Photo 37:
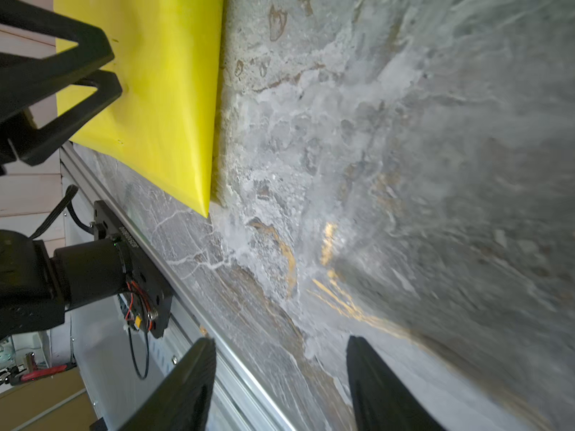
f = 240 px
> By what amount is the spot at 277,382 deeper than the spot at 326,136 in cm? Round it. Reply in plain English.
Relative to the camera, the spot at 277,382 is deeper than the spot at 326,136 by 5 cm.
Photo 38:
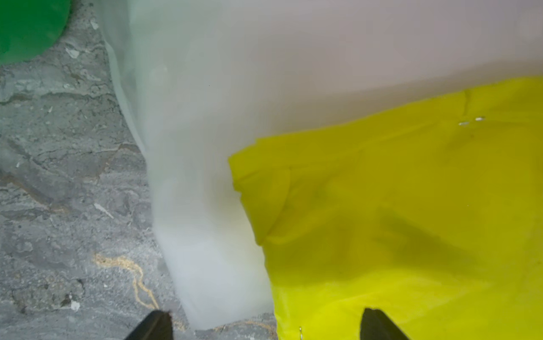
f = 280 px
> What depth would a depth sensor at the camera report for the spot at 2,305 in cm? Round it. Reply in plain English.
In this image, the depth of the spot at 2,305 is roughly 18 cm.
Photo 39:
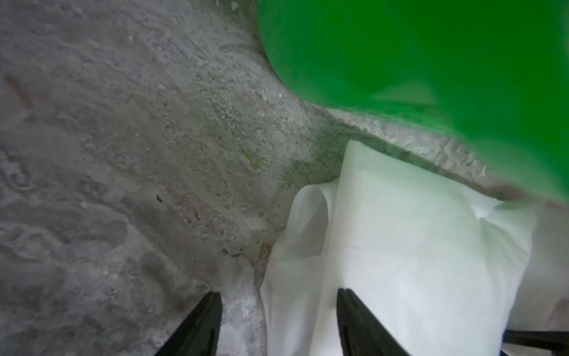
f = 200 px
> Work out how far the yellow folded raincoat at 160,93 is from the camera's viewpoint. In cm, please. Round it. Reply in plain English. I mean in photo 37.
Measured from the camera, the yellow folded raincoat at 160,93 is 17 cm away.
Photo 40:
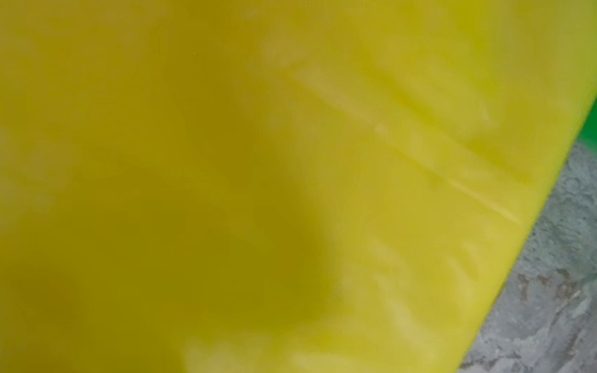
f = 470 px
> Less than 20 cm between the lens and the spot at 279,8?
Yes
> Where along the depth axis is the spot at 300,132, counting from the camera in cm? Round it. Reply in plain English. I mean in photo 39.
Relative to the camera, the spot at 300,132 sits at a depth of 11 cm.
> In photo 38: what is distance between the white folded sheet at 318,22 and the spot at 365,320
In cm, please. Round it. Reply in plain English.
The vector from the white folded sheet at 318,22 to the spot at 365,320 has a length of 10 cm.
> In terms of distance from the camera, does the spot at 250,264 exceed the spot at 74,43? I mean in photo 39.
Yes
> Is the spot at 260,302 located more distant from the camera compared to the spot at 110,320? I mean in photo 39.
Yes
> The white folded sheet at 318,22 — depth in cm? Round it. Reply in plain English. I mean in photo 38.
The white folded sheet at 318,22 is at a depth of 11 cm.
